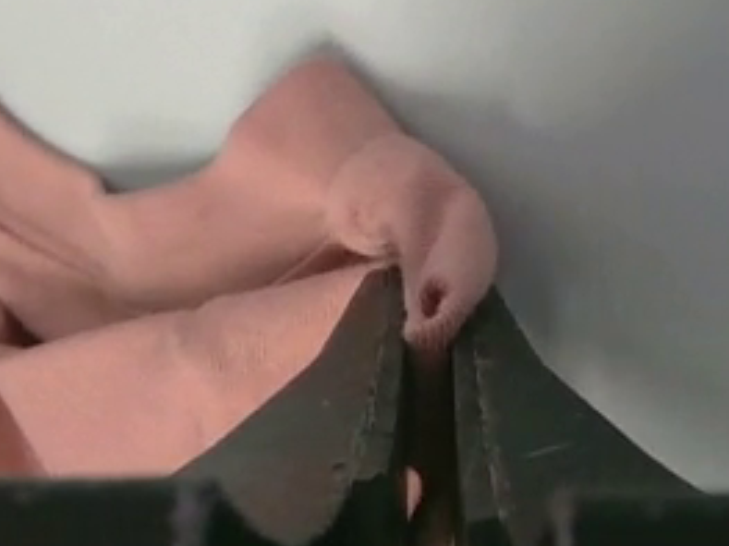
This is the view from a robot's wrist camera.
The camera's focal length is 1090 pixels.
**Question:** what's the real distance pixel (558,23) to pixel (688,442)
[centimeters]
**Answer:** roughly 6.2cm

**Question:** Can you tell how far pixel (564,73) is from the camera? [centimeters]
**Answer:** Depth: 15.3cm.

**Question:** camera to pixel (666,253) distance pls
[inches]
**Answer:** About 6.0in from the camera.

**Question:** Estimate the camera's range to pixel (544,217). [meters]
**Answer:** 0.162m from the camera.

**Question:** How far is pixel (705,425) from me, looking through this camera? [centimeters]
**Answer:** Roughly 15.6cm from the viewpoint.

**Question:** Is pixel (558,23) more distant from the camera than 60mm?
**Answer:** Yes

